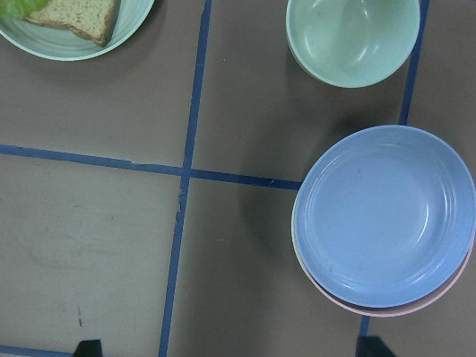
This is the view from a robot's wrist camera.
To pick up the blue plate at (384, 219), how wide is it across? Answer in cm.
I'd put it at 20.6cm.
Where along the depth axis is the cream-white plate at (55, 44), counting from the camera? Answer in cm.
Around 45.7cm.
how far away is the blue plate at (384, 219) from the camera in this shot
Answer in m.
It's roughly 0.488m from the lens.
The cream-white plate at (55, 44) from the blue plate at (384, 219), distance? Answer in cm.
approx 42.0cm
